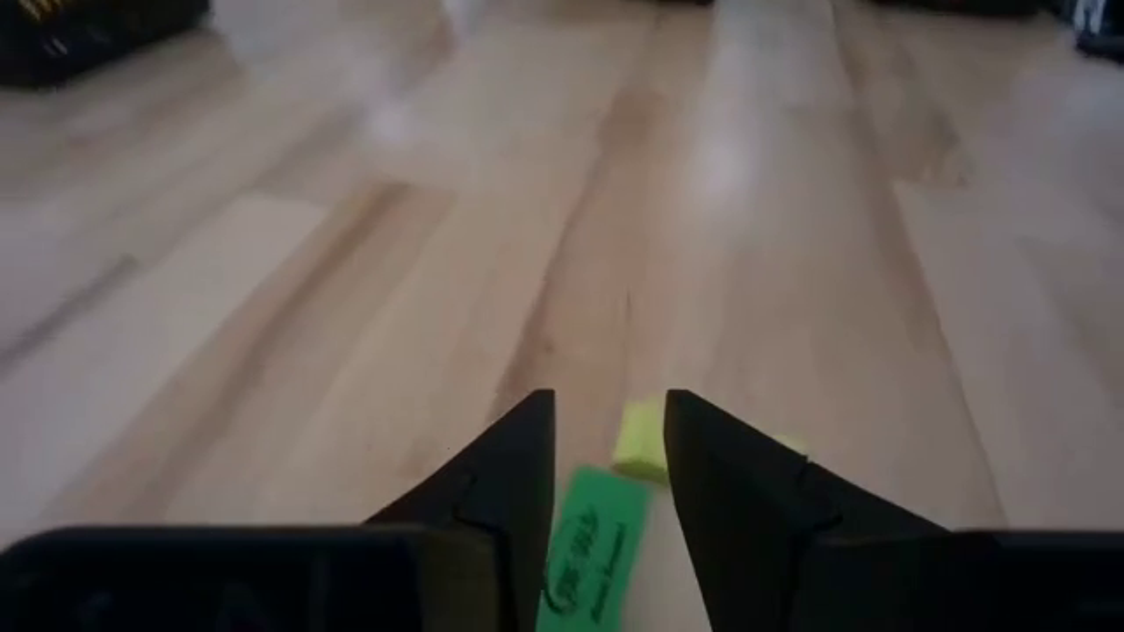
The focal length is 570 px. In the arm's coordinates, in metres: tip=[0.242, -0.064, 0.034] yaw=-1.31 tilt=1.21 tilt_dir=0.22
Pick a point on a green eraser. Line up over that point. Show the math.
Green eraser: pixel (589, 548)
Going straight down, the gripper lands at: (591, 528)
Offset right in the image ≈ 0.000 m
Offset up in the image ≈ -0.005 m
Image right, in the arm's axes = (cos(yaw), sin(yaw)) = (cos(-1.31), sin(-1.31)) = (0.258, -0.966)
Image up, in the arm's axes = (-sin(yaw), cos(yaw)) = (0.966, 0.258)
Move = offset right · image right + offset up · image up = 0.000 · (0.258, -0.966) + (-0.005) · (0.966, 0.258) = (-0.005, -0.001) m
New position = tip + move = (0.242, -0.064) + (-0.005, -0.001) = (0.237, -0.065) m
Length of the move = √((-0.005)² + (-0.001)²) = 0.005 m
Lined up before moving (within 0.02 m)? 0.005 < 0.02, so yes
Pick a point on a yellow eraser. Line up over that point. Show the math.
Yellow eraser: pixel (641, 441)
Going straight down, the gripper lands at: (591, 528)
Offset right in the image ≈ 0.014 m
Offset up in the image ≈ 0.025 m
Image right, in the arm's axes = (cos(yaw), sin(yaw)) = (cos(-1.31), sin(-1.31)) = (0.258, -0.966)
Image up, in the arm's axes = (-sin(yaw), cos(yaw)) = (0.966, 0.258)
Move = offset right · image right + offset up · image up = 0.014 · (0.258, -0.966) + 0.025 · (0.966, 0.258) = (0.028, -0.007) m
New position = tip + move = (0.242, -0.064) + (0.028, -0.007) = (0.270, -0.071) m
Length of the move = √(0.028² + (-0.007)²) = 0.029 m
Lined up before moving (within 0.02 m)? 0.029 ≥ 0.02, so no
